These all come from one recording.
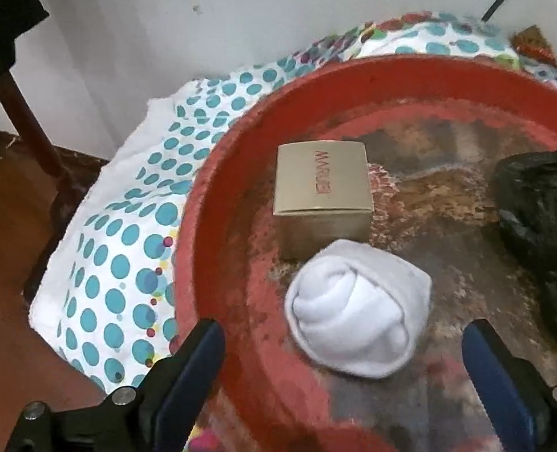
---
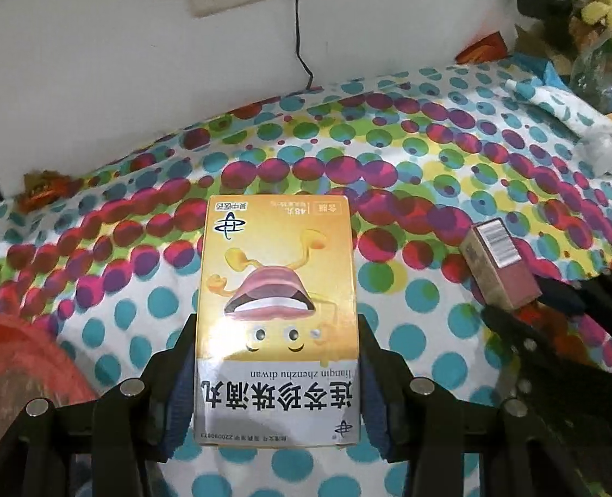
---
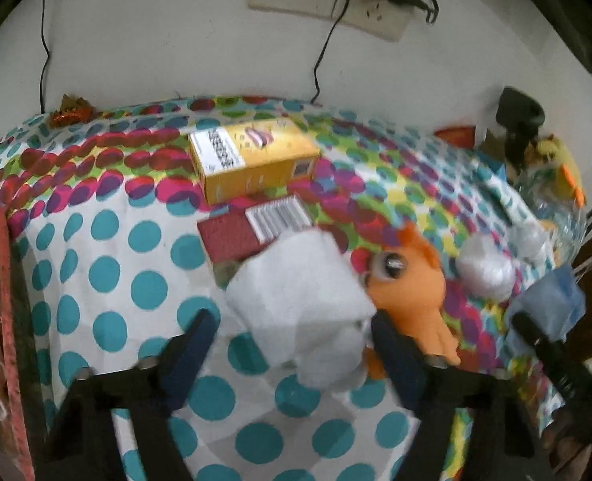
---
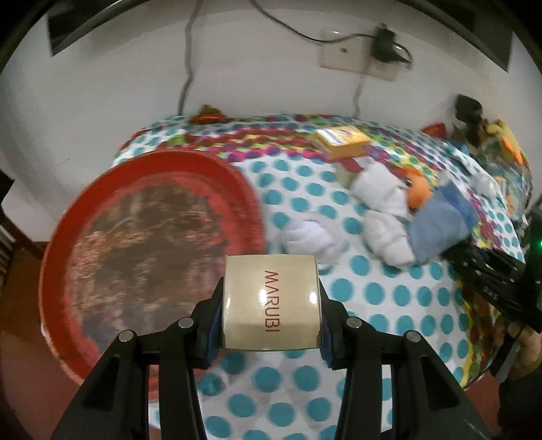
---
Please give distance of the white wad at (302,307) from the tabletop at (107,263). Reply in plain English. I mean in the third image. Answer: The actual distance between the white wad at (302,307) and the tabletop at (107,263) is close to 5.0 inches.
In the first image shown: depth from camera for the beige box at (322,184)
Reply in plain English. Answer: Relative to the camera, the beige box at (322,184) sits at a depth of 6.1 inches.
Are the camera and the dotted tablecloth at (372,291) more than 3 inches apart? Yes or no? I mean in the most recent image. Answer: Yes.
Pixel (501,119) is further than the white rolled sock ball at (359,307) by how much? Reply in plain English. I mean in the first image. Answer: The front-to-back separation from the white rolled sock ball at (359,307) back to pixel (501,119) is 4.5 inches.
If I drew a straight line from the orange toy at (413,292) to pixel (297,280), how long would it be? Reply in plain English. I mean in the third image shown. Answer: In the real scene, the orange toy at (413,292) and pixel (297,280) are separated by 2.3 inches, point to point.
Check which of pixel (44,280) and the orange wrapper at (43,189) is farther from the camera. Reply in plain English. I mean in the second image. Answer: Of pixel (44,280) and the orange wrapper at (43,189), the more remote from the camera is the orange wrapper at (43,189).
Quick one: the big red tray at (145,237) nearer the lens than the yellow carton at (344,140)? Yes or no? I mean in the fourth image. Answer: Yes.
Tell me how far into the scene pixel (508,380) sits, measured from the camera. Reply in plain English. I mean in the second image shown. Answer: The distance from the camera to pixel (508,380) comes out to 7.1 inches.
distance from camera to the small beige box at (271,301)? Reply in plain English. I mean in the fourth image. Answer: Along the camera's viewing axis, the small beige box at (271,301) is 3.5 inches out.
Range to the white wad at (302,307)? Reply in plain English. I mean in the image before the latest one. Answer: The camera is separated from the white wad at (302,307) by 3.7 inches.
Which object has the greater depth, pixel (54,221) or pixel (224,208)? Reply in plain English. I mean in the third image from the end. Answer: When pixel (54,221) and pixel (224,208) are compared by camera distance, the farther is pixel (54,221).
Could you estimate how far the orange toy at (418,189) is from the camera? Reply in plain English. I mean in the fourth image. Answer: In camera coordinates, the orange toy at (418,189) has a depth of 8.5 inches.
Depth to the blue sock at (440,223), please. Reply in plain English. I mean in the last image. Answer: Along the camera's viewing axis, the blue sock at (440,223) is 6.6 inches out.
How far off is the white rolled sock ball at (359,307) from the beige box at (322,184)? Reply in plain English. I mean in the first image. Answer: The white rolled sock ball at (359,307) lies at a distance from the beige box at (322,184) of about 2.4 inches.
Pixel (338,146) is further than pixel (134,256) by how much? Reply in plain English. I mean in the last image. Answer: How much farther pixel (338,146) is than pixel (134,256) from the camera: 2.7 inches.
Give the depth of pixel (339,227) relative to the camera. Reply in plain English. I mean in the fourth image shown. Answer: The estimated depth of pixel (339,227) from the camera is 9.2 inches.
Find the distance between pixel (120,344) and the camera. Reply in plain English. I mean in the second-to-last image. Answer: Pixel (120,344) appears at a camera distance of 4.0 inches.
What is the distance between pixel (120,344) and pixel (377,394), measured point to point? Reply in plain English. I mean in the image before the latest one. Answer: Going straight from pixel (120,344) to pixel (377,394) covers 5.9 inches.
